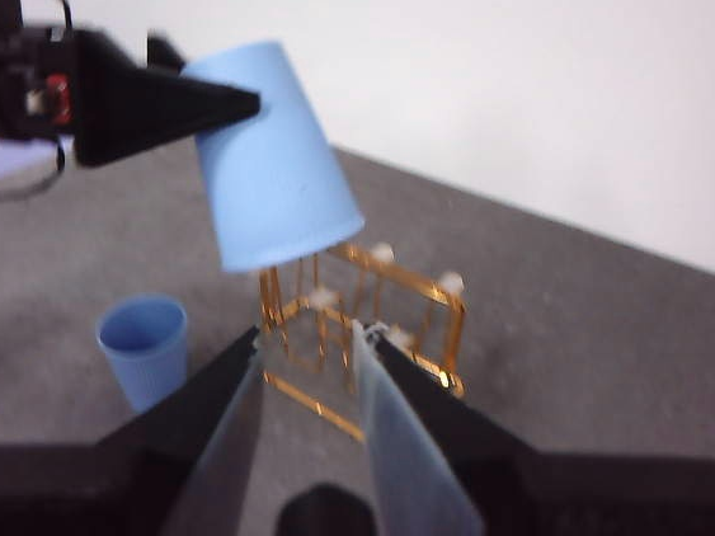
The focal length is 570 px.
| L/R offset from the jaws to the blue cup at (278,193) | Left 0.7 inches. |
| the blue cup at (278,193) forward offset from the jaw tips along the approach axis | 4.9 inches. |
